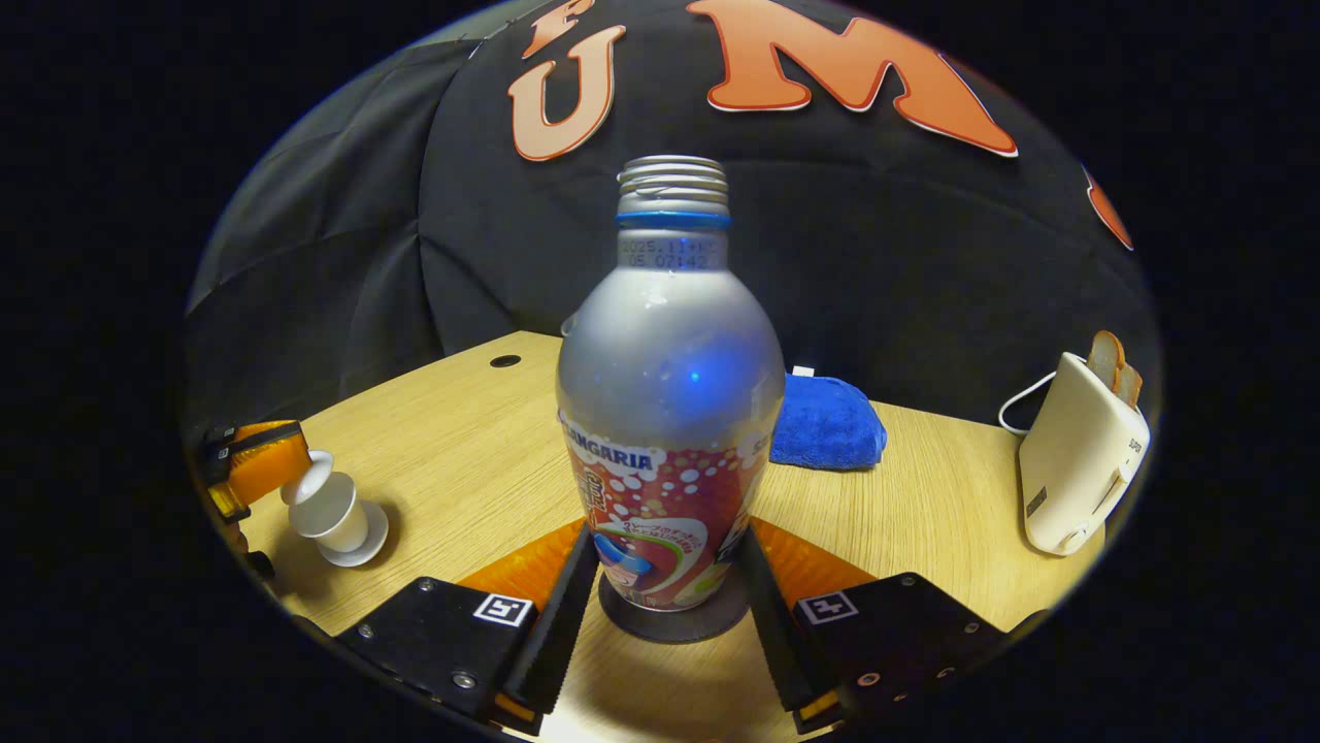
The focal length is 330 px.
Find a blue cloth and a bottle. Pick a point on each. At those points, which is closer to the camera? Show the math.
Blue cloth: pixel (831, 437), depth ≈ 29.5 cm
Bottle: pixel (671, 357), depth ≈ 7.2 cm
Depths: 7.2 < 29.5
Closer to the camera: bottle
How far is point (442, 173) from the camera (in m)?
0.526
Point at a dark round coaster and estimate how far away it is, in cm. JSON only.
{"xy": [639, 622], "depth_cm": 14.3}
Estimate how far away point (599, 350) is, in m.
0.075
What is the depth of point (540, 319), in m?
0.653
